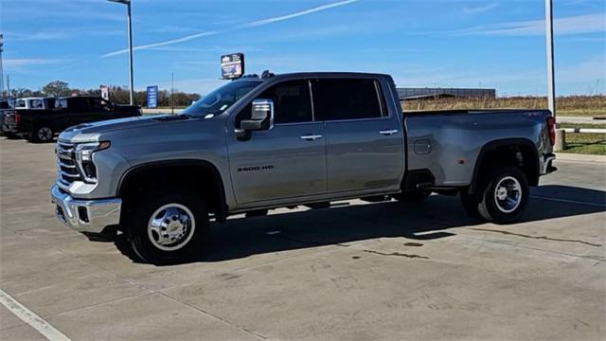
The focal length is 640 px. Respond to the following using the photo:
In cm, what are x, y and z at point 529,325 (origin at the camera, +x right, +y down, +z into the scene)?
(165, 112, 462)

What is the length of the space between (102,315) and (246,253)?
7.44ft

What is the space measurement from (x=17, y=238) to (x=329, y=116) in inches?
175

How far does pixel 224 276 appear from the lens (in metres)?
6.16

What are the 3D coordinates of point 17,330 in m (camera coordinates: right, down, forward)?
(-2.16, 1.21, 4.81)

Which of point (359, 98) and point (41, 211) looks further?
point (41, 211)

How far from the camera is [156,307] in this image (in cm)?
525

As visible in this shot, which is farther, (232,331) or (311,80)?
(311,80)

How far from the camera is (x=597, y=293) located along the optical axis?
211 inches

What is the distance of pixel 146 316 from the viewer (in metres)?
5.02

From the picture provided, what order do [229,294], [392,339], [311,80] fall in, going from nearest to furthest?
[392,339] → [229,294] → [311,80]

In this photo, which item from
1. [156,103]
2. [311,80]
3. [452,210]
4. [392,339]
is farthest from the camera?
[156,103]

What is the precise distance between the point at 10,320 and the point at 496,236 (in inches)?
211

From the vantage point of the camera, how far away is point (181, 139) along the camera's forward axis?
256 inches

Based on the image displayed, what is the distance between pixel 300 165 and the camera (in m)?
7.09

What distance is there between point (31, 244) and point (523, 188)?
6374 millimetres

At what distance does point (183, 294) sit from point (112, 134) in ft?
5.85

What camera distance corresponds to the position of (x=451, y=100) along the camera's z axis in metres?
61.7

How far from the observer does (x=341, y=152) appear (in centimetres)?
730

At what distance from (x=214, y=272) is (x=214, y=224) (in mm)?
2580

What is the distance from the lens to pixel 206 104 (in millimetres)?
7414

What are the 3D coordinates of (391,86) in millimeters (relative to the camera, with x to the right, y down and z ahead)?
(1096, -1038, 7875)

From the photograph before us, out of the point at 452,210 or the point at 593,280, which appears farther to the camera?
the point at 452,210
